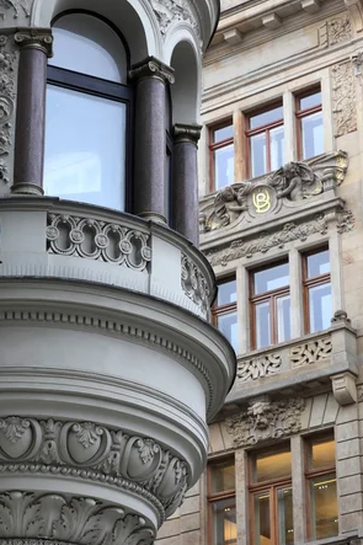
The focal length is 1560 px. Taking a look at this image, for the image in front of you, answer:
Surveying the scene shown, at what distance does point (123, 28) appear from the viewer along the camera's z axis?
1540 centimetres

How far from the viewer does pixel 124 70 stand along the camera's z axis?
50.7 ft

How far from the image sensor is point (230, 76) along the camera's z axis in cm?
3430

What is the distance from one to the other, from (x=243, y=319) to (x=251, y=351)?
30.8 inches

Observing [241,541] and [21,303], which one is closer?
[21,303]

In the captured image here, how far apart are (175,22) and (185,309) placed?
3368mm

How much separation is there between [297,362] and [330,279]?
188cm

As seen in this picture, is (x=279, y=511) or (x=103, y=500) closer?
(x=103, y=500)

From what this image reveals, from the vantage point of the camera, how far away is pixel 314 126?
3297cm

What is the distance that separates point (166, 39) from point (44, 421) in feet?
14.6

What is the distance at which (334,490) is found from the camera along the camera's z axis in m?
29.4

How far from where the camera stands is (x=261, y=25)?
3403 centimetres

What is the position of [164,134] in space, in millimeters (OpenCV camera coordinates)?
(-169, -1349, 15251)

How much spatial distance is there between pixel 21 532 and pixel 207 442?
7.75 feet

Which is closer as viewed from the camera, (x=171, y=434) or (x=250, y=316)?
(x=171, y=434)

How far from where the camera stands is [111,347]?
531 inches

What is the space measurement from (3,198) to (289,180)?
741 inches

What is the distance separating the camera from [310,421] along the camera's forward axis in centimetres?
2979

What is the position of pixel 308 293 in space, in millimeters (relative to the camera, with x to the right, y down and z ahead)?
(2547, 420, 31274)

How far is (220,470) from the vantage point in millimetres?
31111

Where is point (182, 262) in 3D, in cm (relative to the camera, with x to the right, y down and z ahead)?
(1, -9, 1467)
